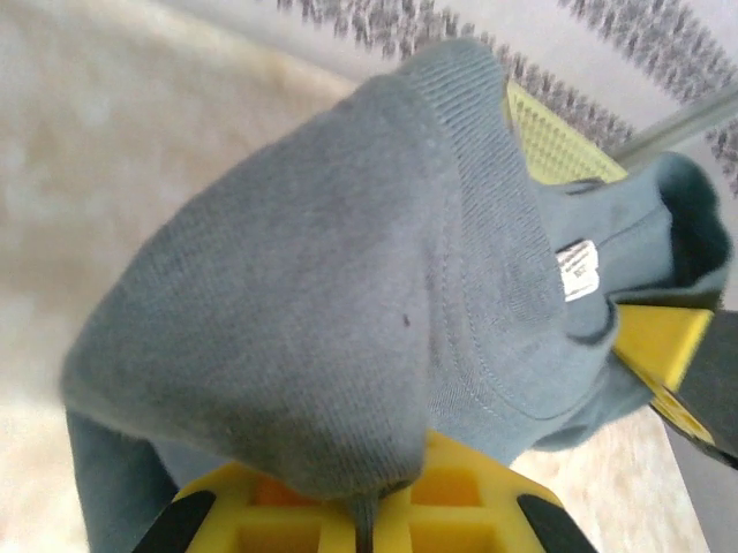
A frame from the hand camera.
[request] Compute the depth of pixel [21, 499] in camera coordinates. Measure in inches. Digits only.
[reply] 8.1
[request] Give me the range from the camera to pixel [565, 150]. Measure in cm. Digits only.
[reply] 59.8
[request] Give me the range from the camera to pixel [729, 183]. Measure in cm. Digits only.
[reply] 63.7
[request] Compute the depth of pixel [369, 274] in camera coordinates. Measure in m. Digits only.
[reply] 0.062
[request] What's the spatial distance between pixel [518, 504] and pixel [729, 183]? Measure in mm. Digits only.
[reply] 781
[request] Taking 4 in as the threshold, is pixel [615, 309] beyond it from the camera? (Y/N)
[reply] Y
